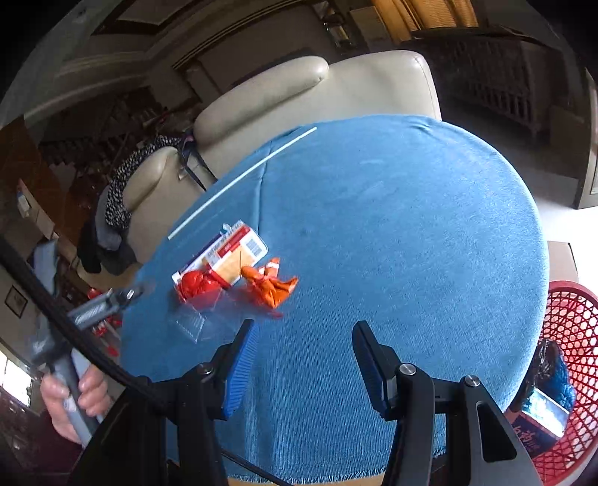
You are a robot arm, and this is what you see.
Compute the depth of pixel (170, 364) in camera coordinates. Tell me briefly.
I'd say 10.8 inches.
How far is pixel (413, 182) from where the picture was taken? Tell me briefly.
11.4 inches.
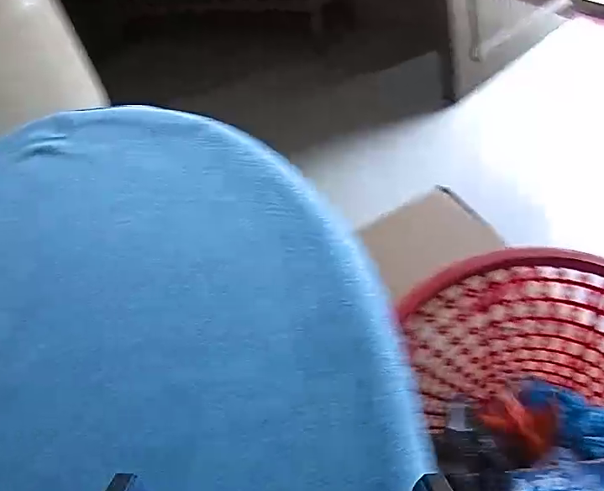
Compute the depth of pixel (171, 319) in camera coordinates. Tell me briefly.
I'd say 10.7 inches.
How far is pixel (307, 109) from where the picture was taken? Tell me briefly.
62.4 inches.
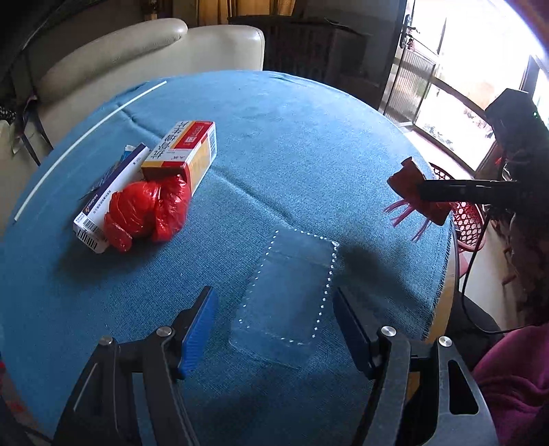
Compute the depth of pixel (246, 60) in camera coordinates. Tell me briefly.
I'd say 24.7 inches.
How far is pixel (449, 236) from where the picture was taken? Tell me briefly.
7.6 inches.
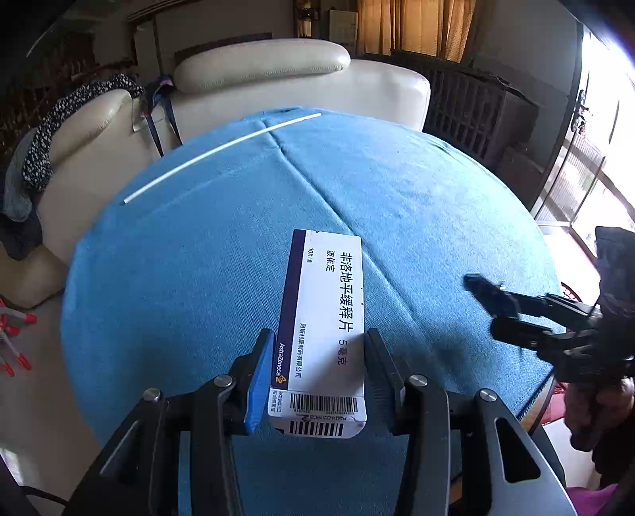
Compute the depth of pixel (500, 182) in camera coordinates. Tell me briefly.
I'd say 16.4 inches.
How far is pixel (488, 299) from where the picture was taken? Tell me briefly.
5.7 inches.
